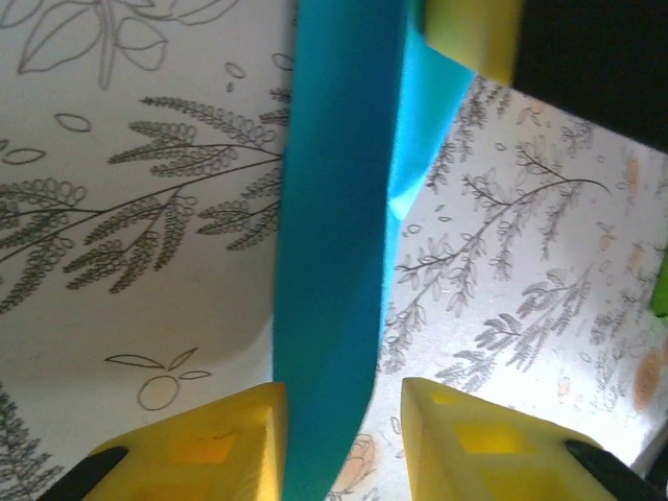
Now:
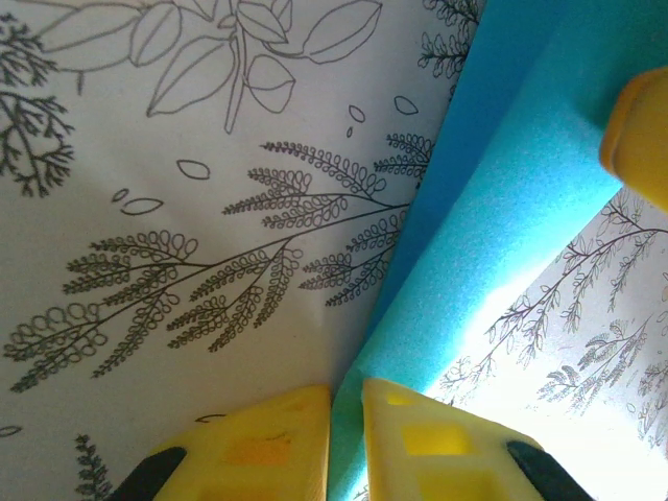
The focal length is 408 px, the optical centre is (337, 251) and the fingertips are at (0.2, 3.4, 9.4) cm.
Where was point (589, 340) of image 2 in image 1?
[525, 289]
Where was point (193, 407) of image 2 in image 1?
[101, 346]
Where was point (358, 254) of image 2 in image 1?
[255, 201]
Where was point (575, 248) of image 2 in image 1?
[494, 198]
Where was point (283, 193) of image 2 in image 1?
[168, 144]
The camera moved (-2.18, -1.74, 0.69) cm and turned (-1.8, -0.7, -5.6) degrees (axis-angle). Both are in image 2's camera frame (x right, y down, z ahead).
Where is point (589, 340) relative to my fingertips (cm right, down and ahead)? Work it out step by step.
In image 1: (525, 289)
Lens distortion: small
Without the rotation = (525, 289) rotated by (1.8, 0.7, 5.6) degrees = (526, 295)
Parallax in x = 526 - 589 = -63 px
Pixels from centre = 526 - 337 = 189 px
Depth = (focal length · move right - pixels from centre · move ahead) / parallax = (408 · (-2.18) - 189 · 0.69) / (-63) = (-889.44 - 130.41) / (-63) = -1019.85 / (-63) = 16.2 cm
Right of the camera = (x - centre x) · depth / focal length = (589 - 337) · 16.2 / 408 = 10.0 cm
Down from the camera = (y - centre y) · depth / focal length = (340 - 251) · 16.2 / 408 = 3.5 cm
From the fingertips = (right, down, depth) - fingertips = (10.0, 3.5, 16.2) - (0.2, 3.4, 9.4) = (9.8, 0.1, 6.8) cm
Is that point where the fingertips would close? no
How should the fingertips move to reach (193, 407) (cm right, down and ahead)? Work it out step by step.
In image 1: (101, 346)
Lens distortion: small
Without the rotation = (101, 346) rotated by (1.8, 0.7, 5.6) degrees = (102, 309)
Parallax in y = 309 - 407 = -98 px
Pixels from centre = 309 - 251 = 58 px
Depth = (focal length · move down - pixels from centre · move ahead) / parallax = (408 · (-1.74) - 58 · 0.69) / (-98) = (-709.92 - 40.02) / (-98) = -749.94 / (-98) = 7.7 cm
Right of the camera = (x - centre x) · depth / focal length = (193 - 337) · 7.7 / 408 = -2.7 cm
Down from the camera = (y - centre y) · depth / focal length = (407 - 251) · 7.7 / 408 = 2.9 cm
From the fingertips = (right, down, depth) - fingertips = (-2.7, 2.9, 7.7) - (0.2, 3.4, 9.4) = (-2.9, -0.5, -1.7) cm
Is that point where the fingertips would close? maybe
